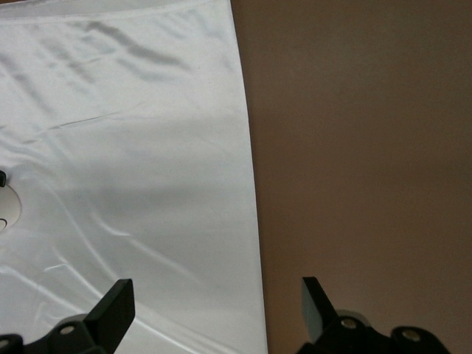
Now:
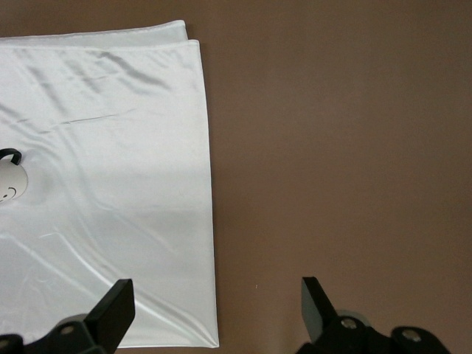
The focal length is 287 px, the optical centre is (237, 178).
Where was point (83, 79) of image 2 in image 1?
[69, 64]
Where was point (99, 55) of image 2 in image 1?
[86, 28]
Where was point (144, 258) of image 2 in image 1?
[175, 290]
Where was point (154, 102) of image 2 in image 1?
[170, 91]
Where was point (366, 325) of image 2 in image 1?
on the gripper
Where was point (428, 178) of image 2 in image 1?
out of view
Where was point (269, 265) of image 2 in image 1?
[333, 293]
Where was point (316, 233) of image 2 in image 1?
[398, 253]
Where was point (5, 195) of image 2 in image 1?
out of view
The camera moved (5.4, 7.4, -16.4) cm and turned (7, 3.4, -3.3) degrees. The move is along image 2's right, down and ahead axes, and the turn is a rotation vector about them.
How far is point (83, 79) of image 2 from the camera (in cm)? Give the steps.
Match in image 1: (69, 64)
Lens distortion: small
Corrected for the turn = (69, 64) rotated by (-7, -3.4, 3.3) degrees = (59, 90)
Parallax in x = 59 − 83 = -24 px
Pixels from centre = 59 − 237 = -178 px
Depth = (focal length × move right − pixels from centre × move ahead) ÷ parallax = (287 × 5.4 − (-178) × (-16.4)) ÷ (-24) = (1549.8 − 2919.2) ÷ (-24) = -1369.4 ÷ (-24) = 57.1 cm
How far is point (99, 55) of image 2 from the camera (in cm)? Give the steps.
Match in image 1: (86, 28)
Lens distortion: small
Corrected for the turn = (86, 28) rotated by (-7, -3.4, 3.3) degrees = (81, 58)
Parallax in x = 81 − 99 = -18 px
Pixels from centre = 81 − 237 = -156 px
Depth = (focal length × move right − pixels from centre × move ahead) ÷ parallax = (287 × 5.4 − (-156) × (-16.4)) ÷ (-18) = (1549.8 − 2558.4) ÷ (-18) = -1008.6 ÷ (-18) = 56.0 cm
